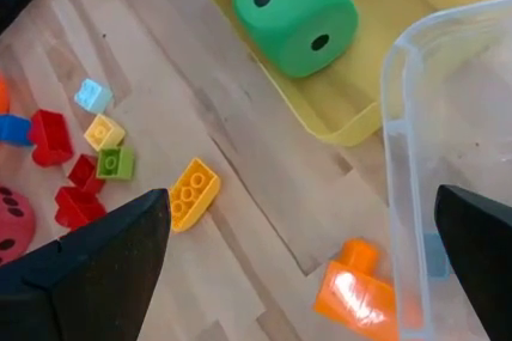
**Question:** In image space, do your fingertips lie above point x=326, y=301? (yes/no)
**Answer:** yes

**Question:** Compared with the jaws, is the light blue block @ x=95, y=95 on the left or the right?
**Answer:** left

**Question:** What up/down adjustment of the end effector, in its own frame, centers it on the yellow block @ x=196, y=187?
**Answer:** 10.7 centimeters down

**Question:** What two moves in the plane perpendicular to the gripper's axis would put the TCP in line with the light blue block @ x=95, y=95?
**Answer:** 21.7 centimeters left, 4.9 centimeters down

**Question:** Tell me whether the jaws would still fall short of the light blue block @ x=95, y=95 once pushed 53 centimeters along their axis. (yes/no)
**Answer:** no

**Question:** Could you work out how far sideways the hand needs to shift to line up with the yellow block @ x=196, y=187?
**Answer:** 8.2 centimeters left

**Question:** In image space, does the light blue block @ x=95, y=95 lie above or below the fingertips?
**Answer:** above

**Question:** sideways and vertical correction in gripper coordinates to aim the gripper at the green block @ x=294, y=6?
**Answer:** 0.4 centimeters right, 4.9 centimeters up

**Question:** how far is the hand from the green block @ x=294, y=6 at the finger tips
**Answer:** 21.5 centimeters

